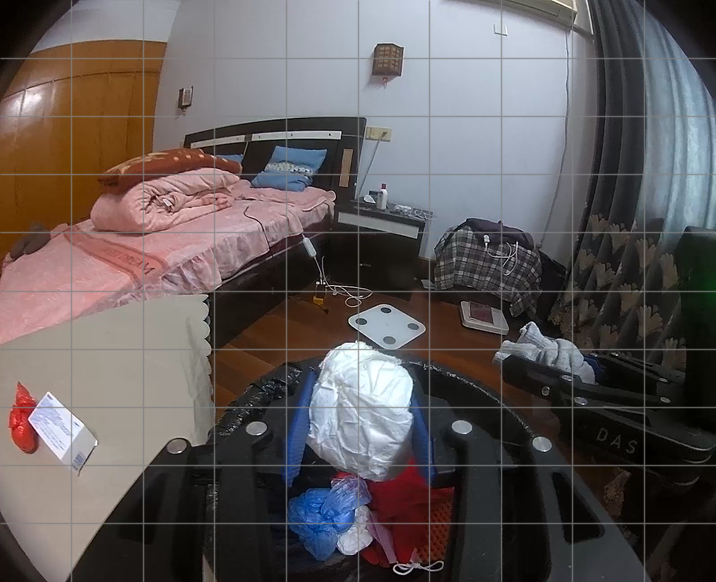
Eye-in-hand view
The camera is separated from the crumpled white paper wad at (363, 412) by nine centimetres.
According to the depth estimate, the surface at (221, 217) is one hundred ten centimetres from the camera.
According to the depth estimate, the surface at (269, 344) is one hundred ten centimetres from the camera.
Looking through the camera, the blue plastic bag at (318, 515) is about twenty-four centimetres away.
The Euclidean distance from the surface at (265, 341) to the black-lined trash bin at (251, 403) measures ninety-four centimetres.
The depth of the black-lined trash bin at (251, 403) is twenty-two centimetres.
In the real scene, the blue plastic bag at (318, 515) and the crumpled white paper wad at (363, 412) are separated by twenty-five centimetres, point to point.
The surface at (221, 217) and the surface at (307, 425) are one hundred twenty-five centimetres apart.
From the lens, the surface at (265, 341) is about one hundred eleven centimetres away.
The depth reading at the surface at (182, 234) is eighty-eight centimetres.
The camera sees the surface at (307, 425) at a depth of nine centimetres.
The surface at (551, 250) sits one hundred forty-one centimetres from the camera.
